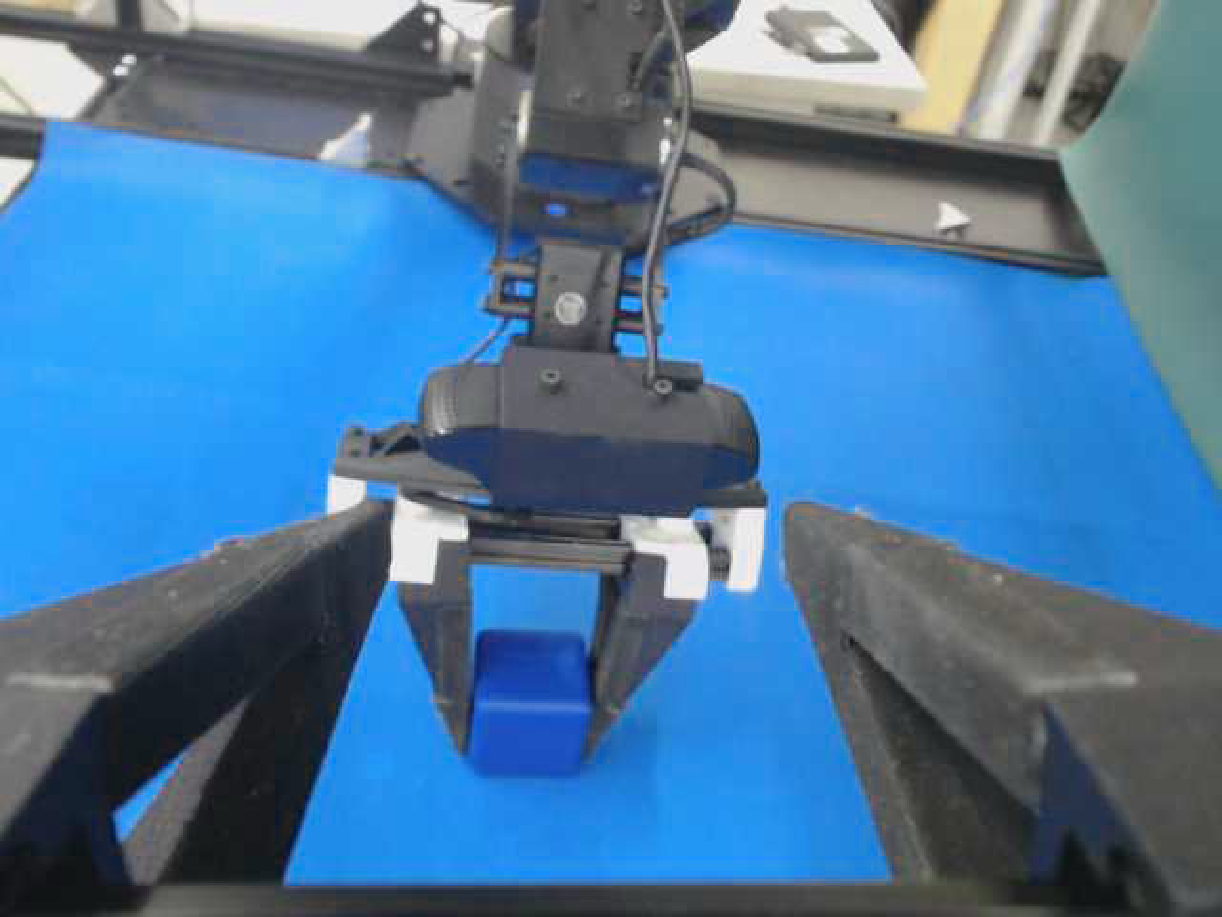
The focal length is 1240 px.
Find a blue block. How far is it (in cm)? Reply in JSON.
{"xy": [529, 703], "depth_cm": 42.0}
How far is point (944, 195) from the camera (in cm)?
88.3
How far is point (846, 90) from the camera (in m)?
1.144
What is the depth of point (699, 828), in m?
0.454
